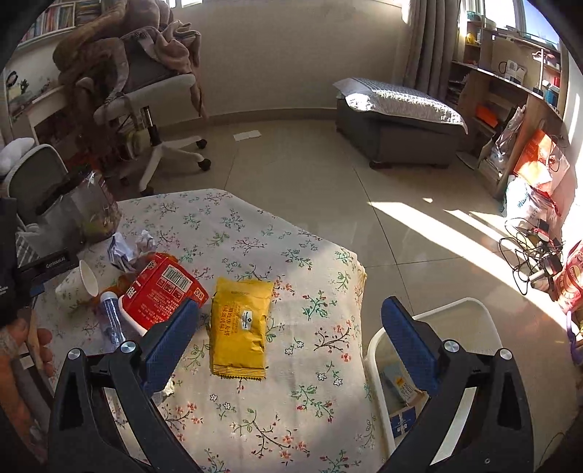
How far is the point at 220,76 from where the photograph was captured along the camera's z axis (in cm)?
126.7

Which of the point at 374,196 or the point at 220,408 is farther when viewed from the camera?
the point at 374,196

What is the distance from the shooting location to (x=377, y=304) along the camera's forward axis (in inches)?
21.46

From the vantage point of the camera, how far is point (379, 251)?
2.187 feet

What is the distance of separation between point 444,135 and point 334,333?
1.153 meters

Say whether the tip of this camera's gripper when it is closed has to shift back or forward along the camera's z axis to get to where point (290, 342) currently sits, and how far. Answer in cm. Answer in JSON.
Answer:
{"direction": "forward", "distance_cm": 10.4}

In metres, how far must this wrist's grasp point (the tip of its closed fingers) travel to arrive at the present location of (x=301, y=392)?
0.141

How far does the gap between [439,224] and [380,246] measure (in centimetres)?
31.5

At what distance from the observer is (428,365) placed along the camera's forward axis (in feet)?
0.200

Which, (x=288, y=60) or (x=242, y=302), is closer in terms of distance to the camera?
(x=242, y=302)

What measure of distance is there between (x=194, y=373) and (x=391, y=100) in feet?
3.561

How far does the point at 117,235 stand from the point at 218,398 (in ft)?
0.922

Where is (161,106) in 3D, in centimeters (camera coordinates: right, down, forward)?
(-105.0, -106.5, 136.2)

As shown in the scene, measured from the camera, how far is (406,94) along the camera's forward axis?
2.652 feet

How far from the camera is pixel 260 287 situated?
0.918 ft

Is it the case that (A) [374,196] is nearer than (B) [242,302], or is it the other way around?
(B) [242,302]

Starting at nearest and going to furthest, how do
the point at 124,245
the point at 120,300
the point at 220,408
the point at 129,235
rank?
the point at 220,408, the point at 120,300, the point at 124,245, the point at 129,235

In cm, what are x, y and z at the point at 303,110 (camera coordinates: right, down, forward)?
(8.6, -94.9, 147.5)

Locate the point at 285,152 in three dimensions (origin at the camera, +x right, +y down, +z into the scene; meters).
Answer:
(-0.033, -0.454, 1.130)

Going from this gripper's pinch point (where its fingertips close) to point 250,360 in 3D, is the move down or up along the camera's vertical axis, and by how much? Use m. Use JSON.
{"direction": "down", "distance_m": 0.096}

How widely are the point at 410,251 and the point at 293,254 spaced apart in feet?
1.652

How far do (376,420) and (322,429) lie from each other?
6.5 cm

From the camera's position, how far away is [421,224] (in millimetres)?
746

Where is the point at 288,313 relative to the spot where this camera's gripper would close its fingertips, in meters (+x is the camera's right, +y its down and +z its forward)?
(-0.005, 0.054, 0.130)

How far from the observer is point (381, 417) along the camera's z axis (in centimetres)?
17.2

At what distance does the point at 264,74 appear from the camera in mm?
1284

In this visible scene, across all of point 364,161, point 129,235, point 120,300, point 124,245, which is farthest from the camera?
point 364,161
